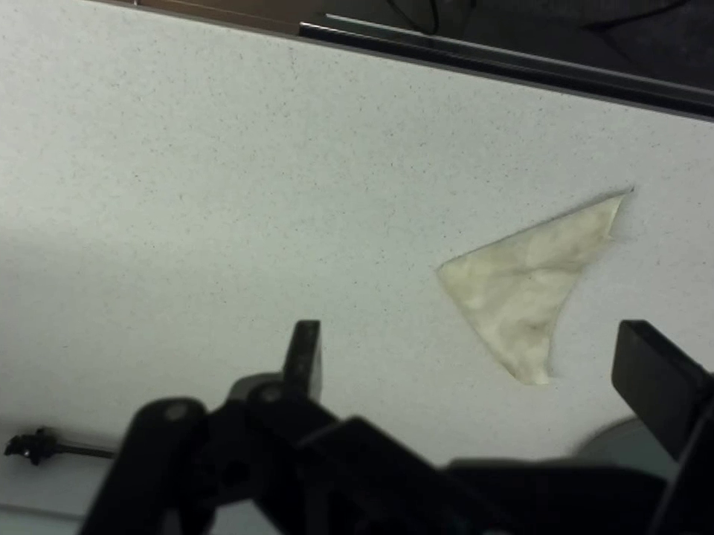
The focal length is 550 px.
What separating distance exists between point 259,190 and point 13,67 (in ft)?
0.872

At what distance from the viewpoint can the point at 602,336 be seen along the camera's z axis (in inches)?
26.15

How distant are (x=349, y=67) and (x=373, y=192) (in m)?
0.131

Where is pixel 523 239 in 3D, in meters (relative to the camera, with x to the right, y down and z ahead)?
(0.179, -0.030, 0.587)

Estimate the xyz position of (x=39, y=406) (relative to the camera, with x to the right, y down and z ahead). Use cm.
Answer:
(-46.3, 20.2, 79.6)

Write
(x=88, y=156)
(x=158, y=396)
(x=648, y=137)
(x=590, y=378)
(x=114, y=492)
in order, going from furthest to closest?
(x=158, y=396) → (x=590, y=378) → (x=88, y=156) → (x=648, y=137) → (x=114, y=492)

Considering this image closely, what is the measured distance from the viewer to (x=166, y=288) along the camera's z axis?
26.63 inches

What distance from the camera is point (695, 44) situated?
50.31 inches

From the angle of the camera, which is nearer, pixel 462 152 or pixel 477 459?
pixel 462 152

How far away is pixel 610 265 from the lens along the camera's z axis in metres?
0.611

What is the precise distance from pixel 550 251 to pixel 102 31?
50.1 centimetres

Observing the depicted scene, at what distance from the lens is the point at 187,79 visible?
0.539 m

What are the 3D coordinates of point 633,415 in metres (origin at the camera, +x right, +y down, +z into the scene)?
(0.369, 0.199, 0.727)

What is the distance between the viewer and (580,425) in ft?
2.442

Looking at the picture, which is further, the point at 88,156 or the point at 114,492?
the point at 88,156

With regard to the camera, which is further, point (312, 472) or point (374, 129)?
point (374, 129)

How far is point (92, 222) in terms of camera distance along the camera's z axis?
2.078 feet

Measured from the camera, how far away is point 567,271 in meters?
0.605

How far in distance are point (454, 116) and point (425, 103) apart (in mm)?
32

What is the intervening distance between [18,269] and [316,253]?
0.371 m

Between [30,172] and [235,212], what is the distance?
0.747 feet

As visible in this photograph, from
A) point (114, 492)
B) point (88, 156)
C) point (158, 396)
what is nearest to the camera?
point (114, 492)

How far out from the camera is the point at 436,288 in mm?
647
